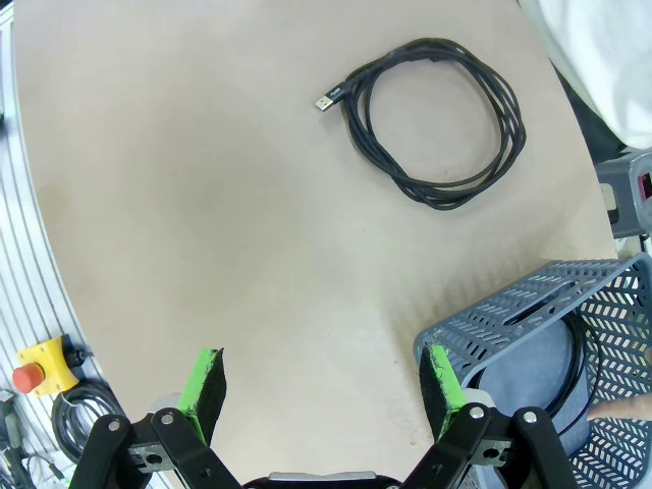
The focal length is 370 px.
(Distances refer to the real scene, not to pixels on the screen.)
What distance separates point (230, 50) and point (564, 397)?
1.727ft

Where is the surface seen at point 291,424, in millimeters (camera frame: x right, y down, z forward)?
(-33, 168, 335)

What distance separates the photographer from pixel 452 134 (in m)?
0.336

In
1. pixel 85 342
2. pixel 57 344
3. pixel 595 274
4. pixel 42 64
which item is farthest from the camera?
pixel 85 342

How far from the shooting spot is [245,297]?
0.325 m

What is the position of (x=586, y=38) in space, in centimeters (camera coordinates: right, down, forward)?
(29.3, -24.2, 28.8)

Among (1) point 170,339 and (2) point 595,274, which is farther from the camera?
(1) point 170,339

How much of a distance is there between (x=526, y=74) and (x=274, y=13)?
0.283 meters

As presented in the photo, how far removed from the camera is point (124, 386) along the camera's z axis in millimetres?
318

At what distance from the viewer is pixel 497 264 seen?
1.138ft

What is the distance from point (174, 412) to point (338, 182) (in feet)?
0.874

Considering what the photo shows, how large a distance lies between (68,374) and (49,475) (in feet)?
0.737

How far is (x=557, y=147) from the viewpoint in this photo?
1.145 ft

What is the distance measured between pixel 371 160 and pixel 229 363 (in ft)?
0.740

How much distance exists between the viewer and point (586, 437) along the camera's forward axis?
1.209 feet

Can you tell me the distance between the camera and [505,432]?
8.7 centimetres

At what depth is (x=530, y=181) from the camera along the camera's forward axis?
0.347 meters

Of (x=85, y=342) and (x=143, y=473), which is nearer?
(x=143, y=473)

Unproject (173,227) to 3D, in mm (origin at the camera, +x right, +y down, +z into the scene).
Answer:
(-138, -23, 316)

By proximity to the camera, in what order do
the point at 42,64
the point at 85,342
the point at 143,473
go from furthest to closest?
1. the point at 85,342
2. the point at 42,64
3. the point at 143,473

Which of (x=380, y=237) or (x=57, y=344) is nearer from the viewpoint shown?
(x=380, y=237)

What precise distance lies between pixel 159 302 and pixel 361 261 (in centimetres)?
19.1

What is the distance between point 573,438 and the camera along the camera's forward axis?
1.198 ft
